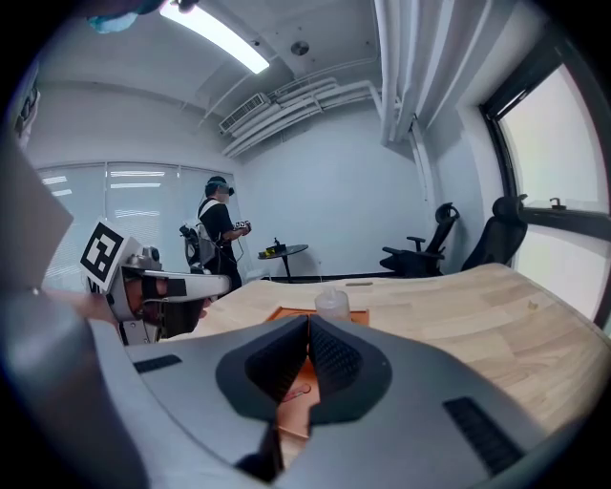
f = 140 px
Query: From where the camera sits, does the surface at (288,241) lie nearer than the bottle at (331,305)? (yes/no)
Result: no
